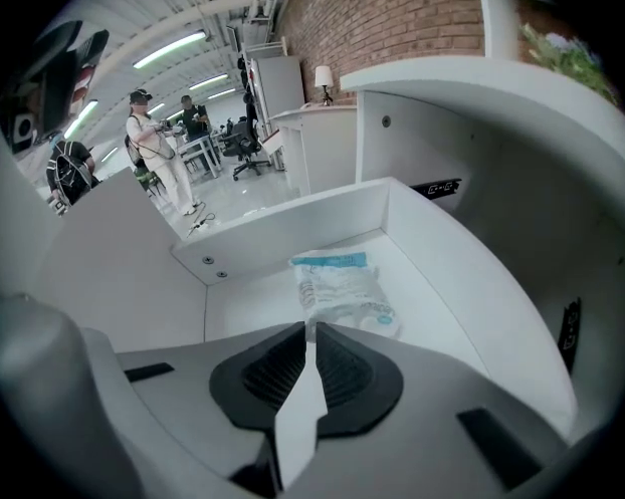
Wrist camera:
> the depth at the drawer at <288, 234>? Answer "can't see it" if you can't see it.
approximately 18.0cm
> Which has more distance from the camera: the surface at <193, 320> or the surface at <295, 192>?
the surface at <295, 192>
